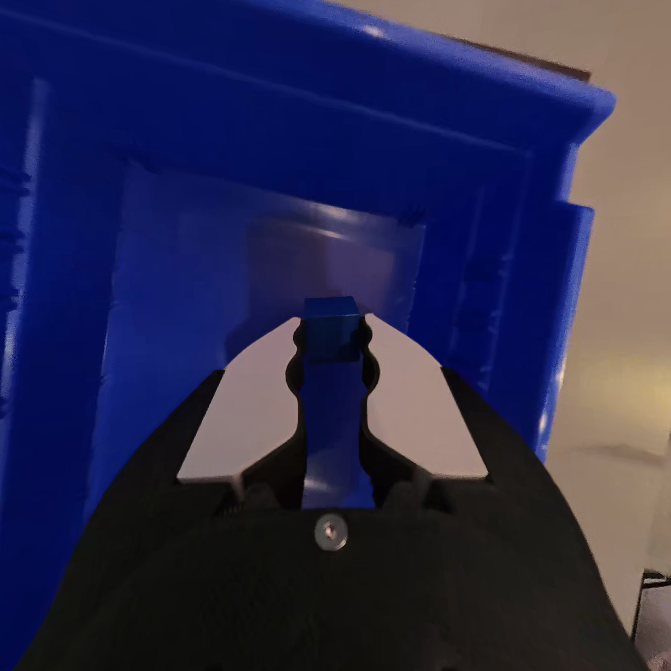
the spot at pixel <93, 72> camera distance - 10.5 centimeters
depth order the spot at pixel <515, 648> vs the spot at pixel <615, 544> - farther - The spot at pixel <615, 544>
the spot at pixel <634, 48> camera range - 19.9 centimeters
